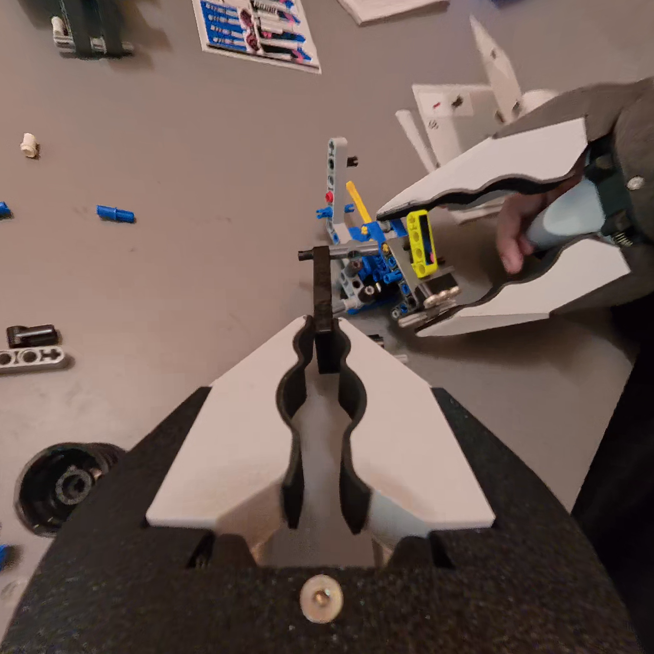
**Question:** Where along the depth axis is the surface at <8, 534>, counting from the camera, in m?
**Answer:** Around 0.120 m.

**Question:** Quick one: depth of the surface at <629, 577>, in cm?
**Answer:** I'd estimate 19.2 cm.

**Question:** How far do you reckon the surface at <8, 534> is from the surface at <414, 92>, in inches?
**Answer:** I'd say 13.9 in.

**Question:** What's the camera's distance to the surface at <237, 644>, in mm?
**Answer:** About 42 mm.

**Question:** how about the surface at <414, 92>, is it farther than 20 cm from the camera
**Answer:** Yes

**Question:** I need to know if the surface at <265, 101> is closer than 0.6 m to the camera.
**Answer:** Yes

